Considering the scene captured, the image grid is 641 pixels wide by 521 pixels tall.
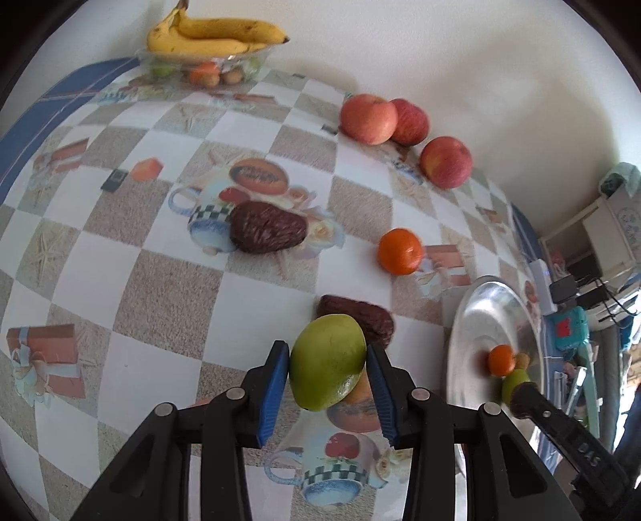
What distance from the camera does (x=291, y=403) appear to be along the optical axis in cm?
14.1

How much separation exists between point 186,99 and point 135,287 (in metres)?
0.234

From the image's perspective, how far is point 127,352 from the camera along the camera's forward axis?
0.364 ft

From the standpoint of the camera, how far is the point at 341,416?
15.0 centimetres

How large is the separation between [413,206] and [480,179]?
279mm

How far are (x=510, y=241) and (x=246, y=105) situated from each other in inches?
19.31

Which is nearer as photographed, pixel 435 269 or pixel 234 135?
pixel 234 135

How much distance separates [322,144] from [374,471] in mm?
307

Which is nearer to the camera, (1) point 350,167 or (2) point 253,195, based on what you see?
(2) point 253,195

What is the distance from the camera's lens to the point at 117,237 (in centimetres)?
13.0

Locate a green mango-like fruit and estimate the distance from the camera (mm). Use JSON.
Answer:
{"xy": [327, 368], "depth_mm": 109}

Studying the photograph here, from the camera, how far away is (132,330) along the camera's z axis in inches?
4.62

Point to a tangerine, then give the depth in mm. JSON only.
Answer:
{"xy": [400, 251], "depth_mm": 185}

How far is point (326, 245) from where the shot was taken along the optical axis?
0.641 feet

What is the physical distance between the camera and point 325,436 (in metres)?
0.140

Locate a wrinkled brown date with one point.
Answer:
(360, 316)

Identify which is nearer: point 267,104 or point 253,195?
point 253,195

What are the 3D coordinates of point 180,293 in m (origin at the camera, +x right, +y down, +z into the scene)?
(-0.092, 0.007, 0.139)

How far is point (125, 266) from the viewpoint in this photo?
5.01 inches

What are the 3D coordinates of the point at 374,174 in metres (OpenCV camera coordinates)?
(0.054, -0.116, 0.246)
